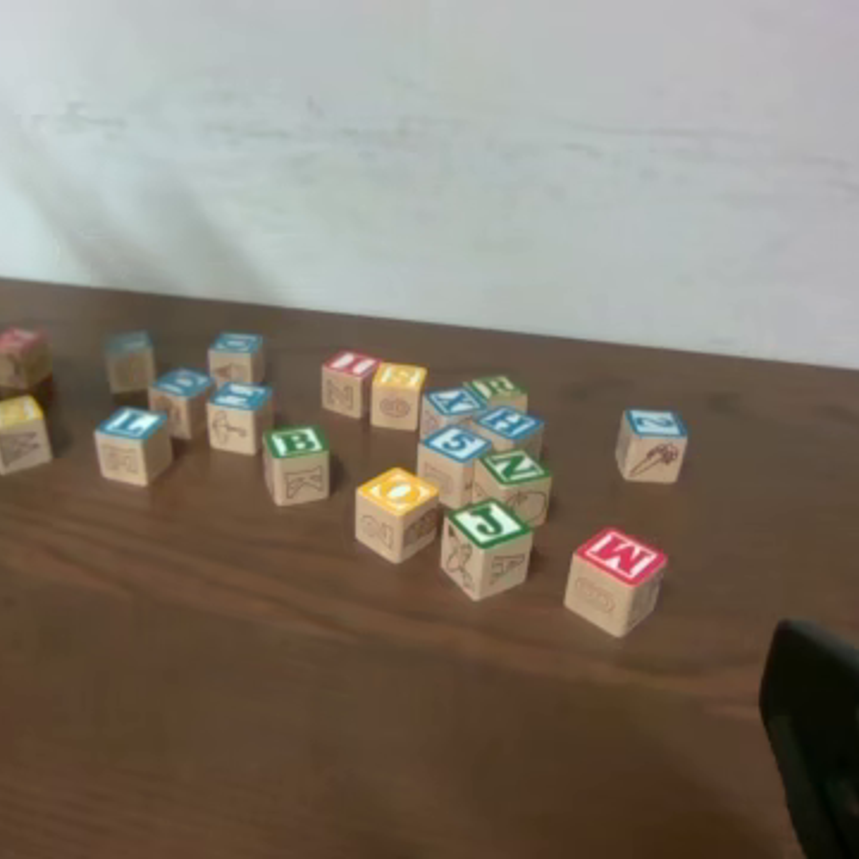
**Panning a tight window horizontally from the pale numbered cube at (652, 430) toward the yellow-faced cube at (397, 514): is that a pan to the left or right?**
left

**If the yellow-faced cube at (397, 514) were in the middle of the frame, which direction, right or left, would the camera turn to put the pale numbered cube at (652, 430) there instead?**
right

